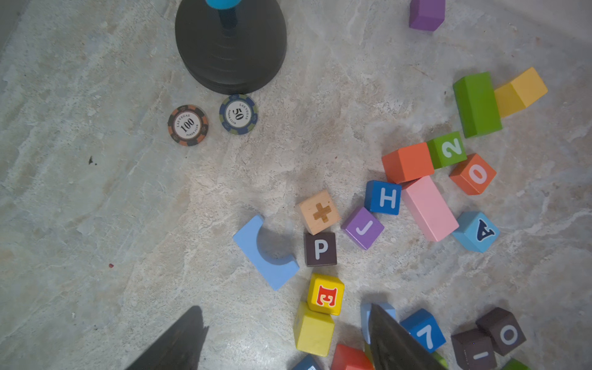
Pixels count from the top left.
**If each object's y is its pixel distance from the top edge of the image, which is nearer zero, the blue-green poker chip seen at (239, 112) or the yellow block seen at (313, 324)?**
The blue-green poker chip

**If the gripper shifted slightly left, as seen from its camera, would its distance to the blue-green poker chip seen at (239, 112) become smaller or larger?**
Smaller

